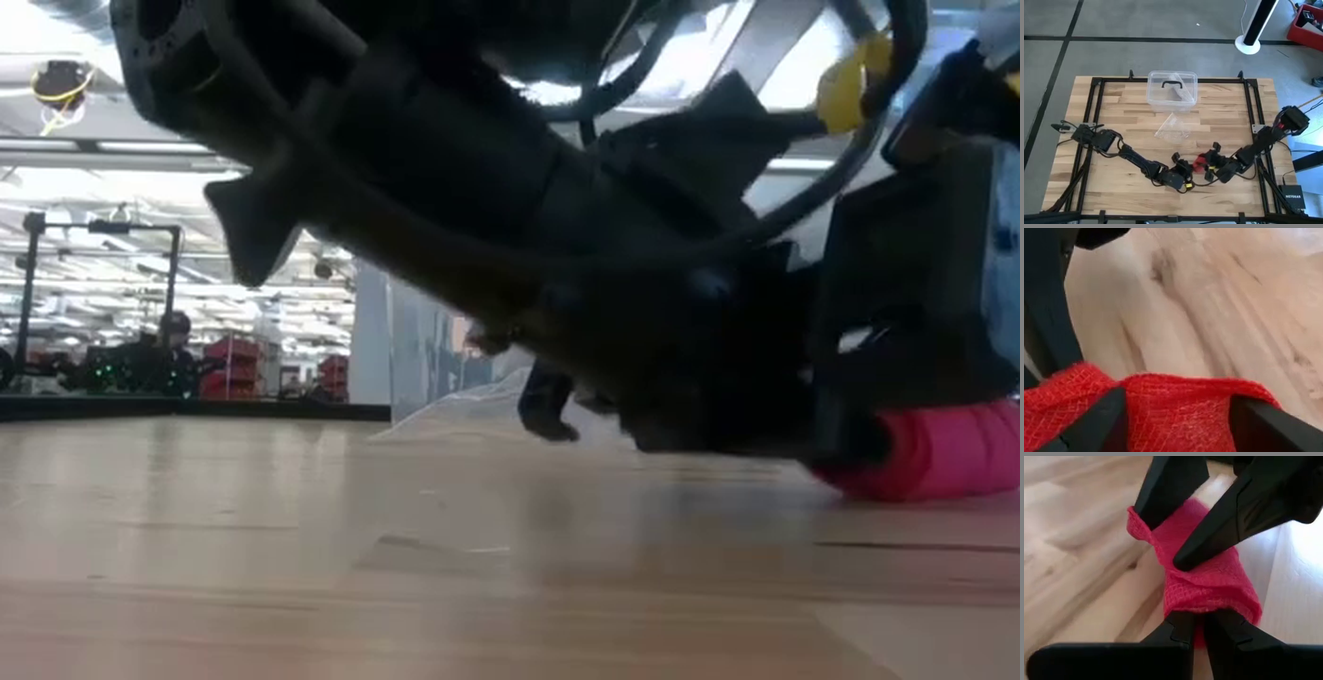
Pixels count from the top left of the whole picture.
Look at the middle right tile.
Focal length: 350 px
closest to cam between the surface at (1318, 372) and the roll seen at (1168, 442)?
the roll seen at (1168, 442)
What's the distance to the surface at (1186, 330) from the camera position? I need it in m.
0.155 meters
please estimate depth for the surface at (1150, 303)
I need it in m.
0.164 meters
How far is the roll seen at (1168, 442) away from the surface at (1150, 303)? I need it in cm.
8.1 centimeters
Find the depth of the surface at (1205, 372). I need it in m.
0.144 meters
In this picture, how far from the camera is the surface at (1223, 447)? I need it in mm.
99 millimeters
